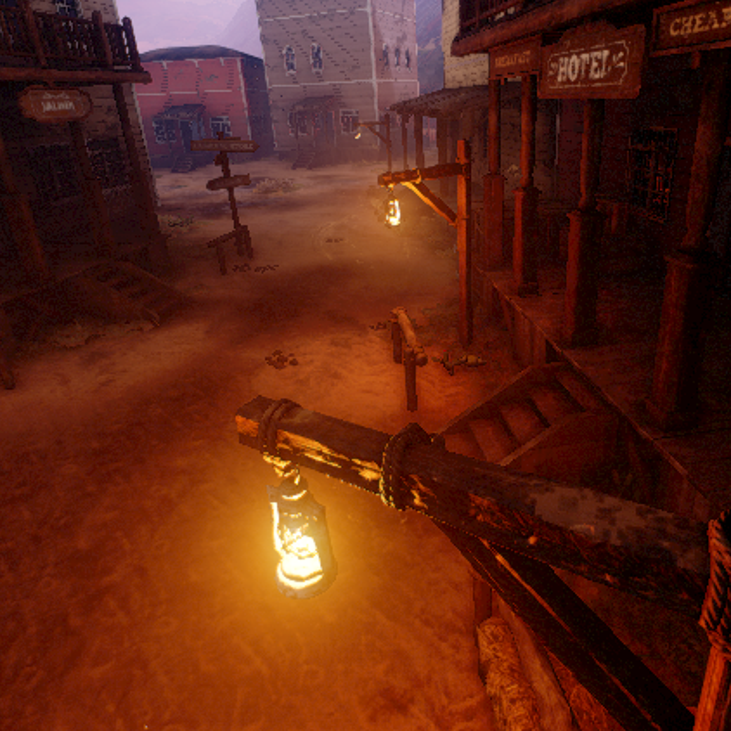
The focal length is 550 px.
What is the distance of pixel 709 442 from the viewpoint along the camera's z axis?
15.9 feet

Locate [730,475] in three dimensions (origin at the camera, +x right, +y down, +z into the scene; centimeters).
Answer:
(303, 90, 443)

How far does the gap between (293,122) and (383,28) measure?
8340 millimetres

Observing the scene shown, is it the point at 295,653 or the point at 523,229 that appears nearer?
the point at 295,653

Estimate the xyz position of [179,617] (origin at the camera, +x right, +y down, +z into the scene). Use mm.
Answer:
(-1570, 2136, 5111)

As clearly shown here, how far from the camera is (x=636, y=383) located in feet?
19.3

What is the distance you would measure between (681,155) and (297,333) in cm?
727

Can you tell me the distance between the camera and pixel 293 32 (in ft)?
114

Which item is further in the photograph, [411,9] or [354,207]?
[411,9]

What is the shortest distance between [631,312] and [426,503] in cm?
716

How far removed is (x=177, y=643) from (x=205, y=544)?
1088mm

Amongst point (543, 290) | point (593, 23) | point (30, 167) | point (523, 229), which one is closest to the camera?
point (593, 23)

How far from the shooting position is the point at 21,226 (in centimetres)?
1087

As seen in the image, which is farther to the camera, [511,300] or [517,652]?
[511,300]

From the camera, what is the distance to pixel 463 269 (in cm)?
871

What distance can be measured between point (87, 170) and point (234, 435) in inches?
323

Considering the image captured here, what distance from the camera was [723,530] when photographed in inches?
45.4

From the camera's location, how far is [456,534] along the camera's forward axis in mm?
1756

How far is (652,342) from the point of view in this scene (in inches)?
266

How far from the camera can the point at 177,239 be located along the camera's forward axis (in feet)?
61.4

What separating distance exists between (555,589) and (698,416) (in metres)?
4.47

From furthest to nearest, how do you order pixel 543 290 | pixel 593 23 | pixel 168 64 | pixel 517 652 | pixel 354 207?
pixel 168 64
pixel 354 207
pixel 543 290
pixel 593 23
pixel 517 652

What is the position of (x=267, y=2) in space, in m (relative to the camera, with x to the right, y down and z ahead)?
(-6.24, -23.47, 34.69)
